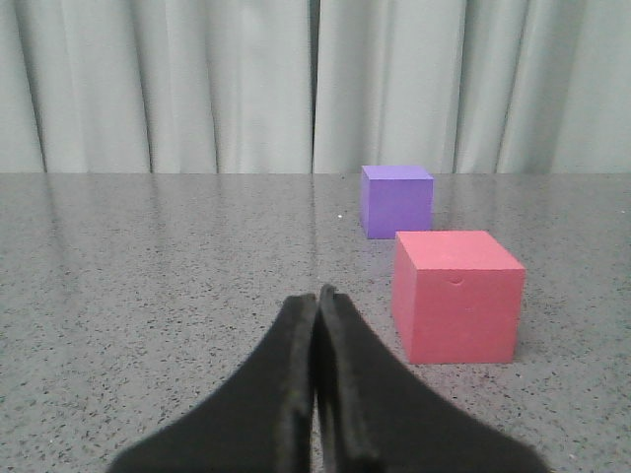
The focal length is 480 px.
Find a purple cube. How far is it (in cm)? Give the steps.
Location: (397, 192)
Edge pixels: (361, 202), (431, 202)
Span in the image = 431 − 361 = 70 px
Real span ≈ 6.7 cm
Depth = focal length × real span / span in the image = 480 × 6.7 / 70 = 45.9 cm
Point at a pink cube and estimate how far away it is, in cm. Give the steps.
Location: (456, 283)
Edge pixels: (458, 232), (458, 362)
Span in the image = 362 − 232 = 130 px
Real span ≈ 8.0 cm
Depth = focal length × real span / span in the image = 480 × 8.0 / 130 = 29.5 cm
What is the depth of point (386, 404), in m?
0.067
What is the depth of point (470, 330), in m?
0.281
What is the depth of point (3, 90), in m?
0.647
